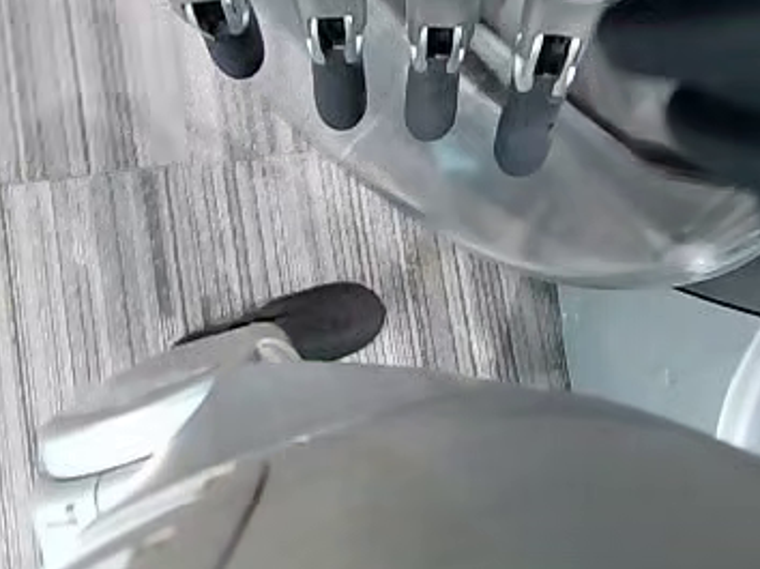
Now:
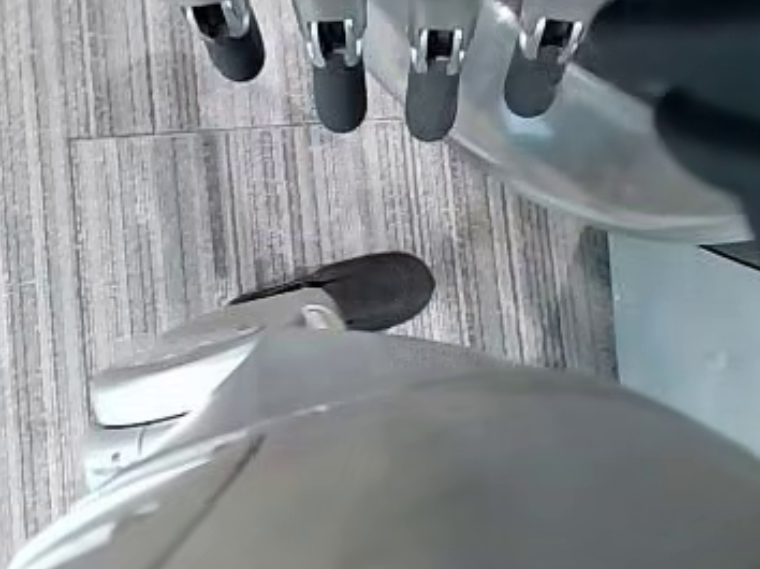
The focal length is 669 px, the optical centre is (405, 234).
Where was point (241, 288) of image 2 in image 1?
[188, 327]
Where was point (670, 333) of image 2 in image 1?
[614, 349]
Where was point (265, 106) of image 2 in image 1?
[203, 141]
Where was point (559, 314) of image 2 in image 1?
[510, 334]
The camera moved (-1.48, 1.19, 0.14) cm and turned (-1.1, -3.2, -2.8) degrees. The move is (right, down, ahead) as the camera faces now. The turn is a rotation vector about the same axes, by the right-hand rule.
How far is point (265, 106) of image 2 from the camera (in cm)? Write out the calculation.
In image 1: (203, 141)
Lens distortion: small
With the camera's turn undone = (203, 141) rotated by (1.1, 3.2, 2.8) degrees = (248, 121)
Parallax in x = 248 - 265 = -17 px
Pixels from centre = 248 - 405 = -157 px
Depth = (focal length × move right - pixels from centre × move ahead) / parallax = (669 × (-1.48) - (-157) × 0.14) / (-17) = (-990.12 - (-21.98)) / (-17) = -968.14 / (-17) = 56.9 cm
